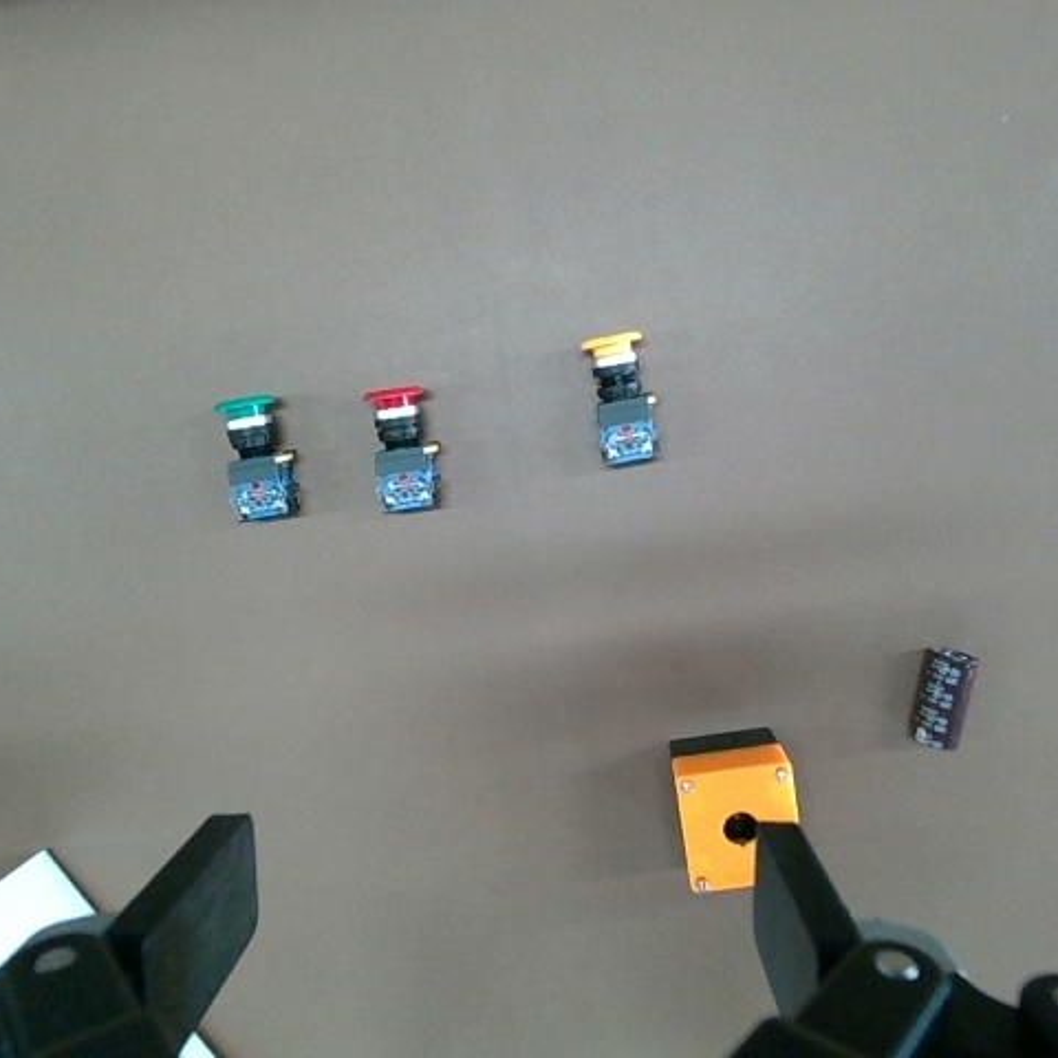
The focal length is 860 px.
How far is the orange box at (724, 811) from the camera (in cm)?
52.8
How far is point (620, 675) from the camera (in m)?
0.580
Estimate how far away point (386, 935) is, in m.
0.613
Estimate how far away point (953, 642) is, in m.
0.567
